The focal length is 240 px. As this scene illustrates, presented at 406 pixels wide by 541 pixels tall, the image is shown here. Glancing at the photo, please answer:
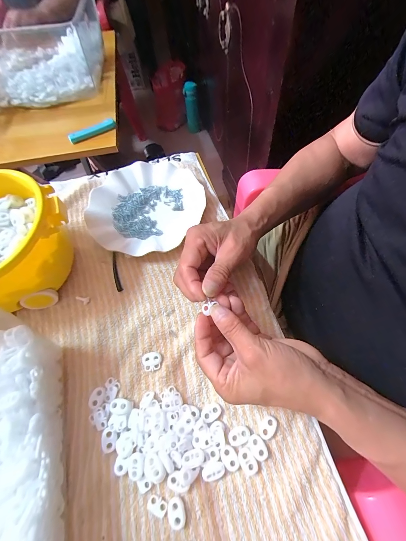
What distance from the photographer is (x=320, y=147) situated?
35.7cm

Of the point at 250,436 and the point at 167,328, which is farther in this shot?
the point at 167,328

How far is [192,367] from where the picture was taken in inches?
11.19

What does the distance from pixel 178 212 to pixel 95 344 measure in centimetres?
22.7

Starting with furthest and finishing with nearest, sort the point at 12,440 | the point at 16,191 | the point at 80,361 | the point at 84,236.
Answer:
the point at 84,236, the point at 16,191, the point at 80,361, the point at 12,440

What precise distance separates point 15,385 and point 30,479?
7.7cm

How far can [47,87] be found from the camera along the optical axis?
548mm

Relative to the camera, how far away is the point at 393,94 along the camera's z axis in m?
0.229

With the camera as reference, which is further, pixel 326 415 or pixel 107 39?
pixel 107 39

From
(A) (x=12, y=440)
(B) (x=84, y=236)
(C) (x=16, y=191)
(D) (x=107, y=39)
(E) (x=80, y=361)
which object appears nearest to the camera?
(A) (x=12, y=440)

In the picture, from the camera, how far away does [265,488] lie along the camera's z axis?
0.231 metres

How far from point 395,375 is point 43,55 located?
100.5 cm

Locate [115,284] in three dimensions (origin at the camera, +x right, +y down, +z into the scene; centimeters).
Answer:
(-12.2, 1.9, 34.5)

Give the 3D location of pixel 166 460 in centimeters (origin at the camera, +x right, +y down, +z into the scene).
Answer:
(-3.5, 18.7, 24.1)

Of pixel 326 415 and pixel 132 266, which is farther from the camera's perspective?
pixel 132 266

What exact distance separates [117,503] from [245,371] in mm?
179

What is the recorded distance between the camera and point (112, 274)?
353 mm

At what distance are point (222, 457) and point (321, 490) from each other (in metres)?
0.098

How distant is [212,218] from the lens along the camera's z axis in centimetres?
37.9

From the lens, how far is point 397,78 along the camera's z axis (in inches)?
8.73

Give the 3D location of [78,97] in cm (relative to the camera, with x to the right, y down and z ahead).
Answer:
(-28.6, -40.1, 56.4)

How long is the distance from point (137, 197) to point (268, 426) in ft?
1.212

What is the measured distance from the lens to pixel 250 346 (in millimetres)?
209
